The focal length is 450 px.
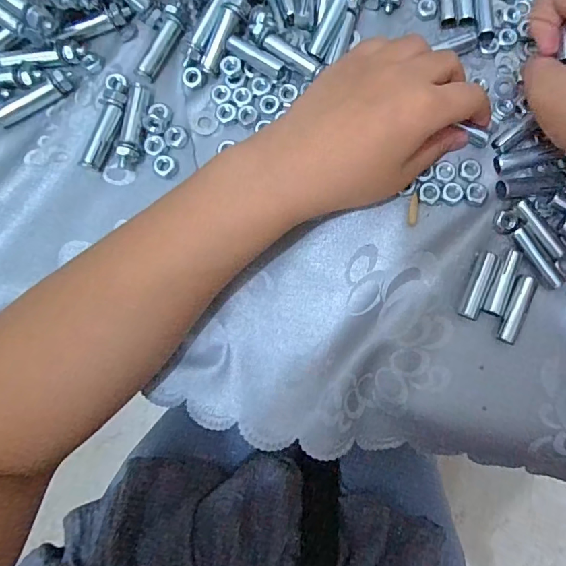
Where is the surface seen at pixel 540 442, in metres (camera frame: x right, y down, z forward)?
(0.142, 0.086, 0.250)

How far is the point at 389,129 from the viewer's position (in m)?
0.204

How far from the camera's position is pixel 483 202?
0.256m

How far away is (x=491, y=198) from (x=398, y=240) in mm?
62

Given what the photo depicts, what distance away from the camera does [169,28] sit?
282mm

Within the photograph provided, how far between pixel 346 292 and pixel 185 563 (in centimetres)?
25.8

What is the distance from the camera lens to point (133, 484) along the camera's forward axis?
0.439 m

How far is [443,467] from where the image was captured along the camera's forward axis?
93.8 cm

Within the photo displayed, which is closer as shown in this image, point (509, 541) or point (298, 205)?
point (298, 205)

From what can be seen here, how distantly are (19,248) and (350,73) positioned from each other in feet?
0.717

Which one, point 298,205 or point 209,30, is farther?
point 209,30

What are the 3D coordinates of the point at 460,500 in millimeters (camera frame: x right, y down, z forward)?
(361, 426, 950)

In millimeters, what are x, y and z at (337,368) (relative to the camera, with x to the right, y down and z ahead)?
(32, 45, 256)

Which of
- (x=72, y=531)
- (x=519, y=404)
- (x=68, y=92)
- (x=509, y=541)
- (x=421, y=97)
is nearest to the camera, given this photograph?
(x=421, y=97)

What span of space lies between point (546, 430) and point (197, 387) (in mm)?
194

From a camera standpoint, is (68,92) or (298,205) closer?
(298,205)

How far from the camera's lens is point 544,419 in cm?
24.7

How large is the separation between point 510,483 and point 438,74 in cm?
99.1

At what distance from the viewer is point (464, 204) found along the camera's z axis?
0.851 feet

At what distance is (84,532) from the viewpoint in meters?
0.449

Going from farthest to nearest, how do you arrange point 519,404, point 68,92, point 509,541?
1. point 509,541
2. point 68,92
3. point 519,404

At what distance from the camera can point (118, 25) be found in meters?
0.291

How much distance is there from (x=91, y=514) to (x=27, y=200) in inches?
12.01
